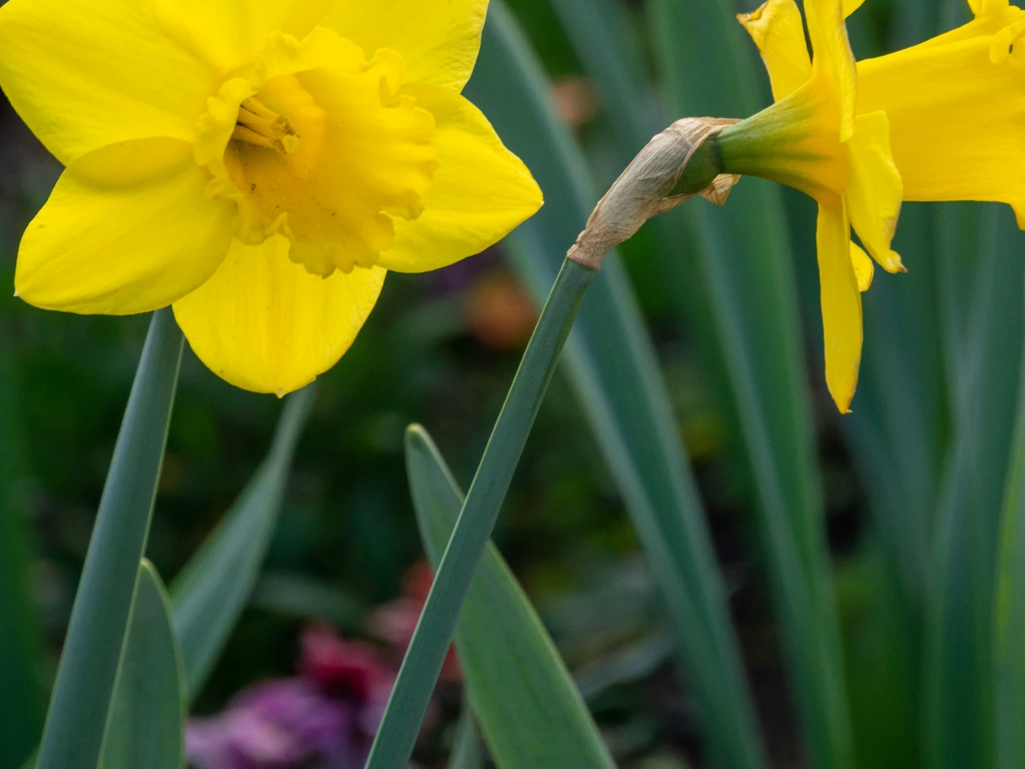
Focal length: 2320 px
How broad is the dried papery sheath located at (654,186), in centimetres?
1.0 centimetres

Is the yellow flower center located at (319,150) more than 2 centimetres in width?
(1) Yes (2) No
(1)

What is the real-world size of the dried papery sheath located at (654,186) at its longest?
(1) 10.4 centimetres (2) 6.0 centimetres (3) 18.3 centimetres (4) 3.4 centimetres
(4)

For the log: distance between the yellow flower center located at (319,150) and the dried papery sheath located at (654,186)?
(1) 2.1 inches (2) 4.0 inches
(1)

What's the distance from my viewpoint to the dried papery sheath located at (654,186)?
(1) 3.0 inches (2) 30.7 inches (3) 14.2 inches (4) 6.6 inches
(3)

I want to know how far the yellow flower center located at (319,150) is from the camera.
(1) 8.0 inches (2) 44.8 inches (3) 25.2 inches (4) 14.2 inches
(4)

